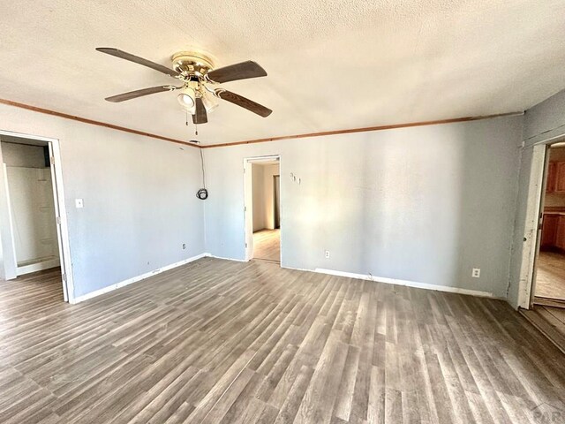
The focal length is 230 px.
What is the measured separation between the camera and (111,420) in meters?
1.44

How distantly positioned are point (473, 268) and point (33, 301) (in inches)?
236

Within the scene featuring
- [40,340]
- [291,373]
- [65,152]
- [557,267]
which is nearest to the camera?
[291,373]

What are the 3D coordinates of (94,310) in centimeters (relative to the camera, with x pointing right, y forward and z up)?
(-234, 282, -122)

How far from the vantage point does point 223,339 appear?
224 centimetres

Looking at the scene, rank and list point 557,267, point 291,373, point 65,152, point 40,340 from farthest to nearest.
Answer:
1. point 557,267
2. point 65,152
3. point 40,340
4. point 291,373

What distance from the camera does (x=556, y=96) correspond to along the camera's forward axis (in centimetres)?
220

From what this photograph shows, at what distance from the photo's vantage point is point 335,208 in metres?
3.86

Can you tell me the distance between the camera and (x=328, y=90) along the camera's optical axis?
217cm

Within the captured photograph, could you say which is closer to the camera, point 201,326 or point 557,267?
point 201,326

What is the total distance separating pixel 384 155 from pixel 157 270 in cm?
430

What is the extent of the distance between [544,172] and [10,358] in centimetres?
561

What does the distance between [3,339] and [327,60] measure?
393 centimetres

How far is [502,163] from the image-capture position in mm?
2900

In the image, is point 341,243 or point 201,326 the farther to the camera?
point 341,243

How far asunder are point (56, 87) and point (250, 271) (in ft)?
11.1

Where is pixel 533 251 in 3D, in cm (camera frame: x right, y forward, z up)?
(291, 263, -46)

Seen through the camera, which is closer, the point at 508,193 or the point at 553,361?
the point at 553,361

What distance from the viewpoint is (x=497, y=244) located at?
9.84 feet

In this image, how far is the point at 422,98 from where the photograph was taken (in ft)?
7.77

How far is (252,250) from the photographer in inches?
195

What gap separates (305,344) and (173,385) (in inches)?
44.6

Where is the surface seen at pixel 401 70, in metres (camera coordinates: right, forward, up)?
(0.94, 1.80, 1.12)
